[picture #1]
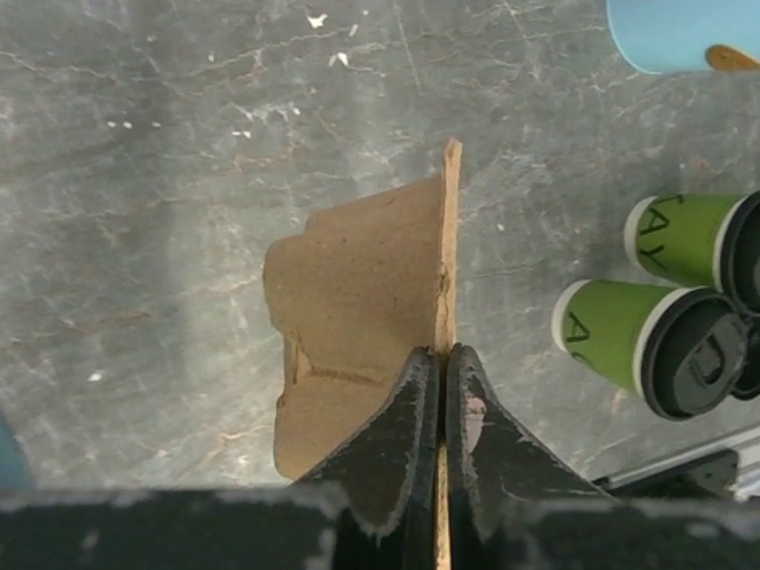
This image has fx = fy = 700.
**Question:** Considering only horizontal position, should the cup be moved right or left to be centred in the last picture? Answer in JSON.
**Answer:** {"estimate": "left"}

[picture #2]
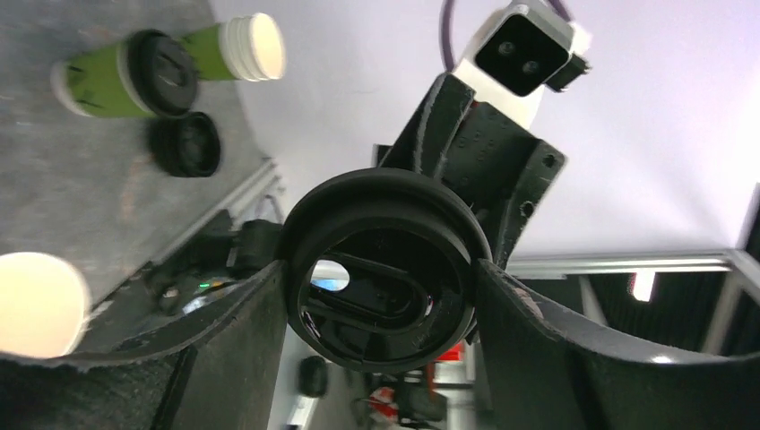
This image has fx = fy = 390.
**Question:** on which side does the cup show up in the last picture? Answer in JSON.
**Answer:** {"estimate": "left"}

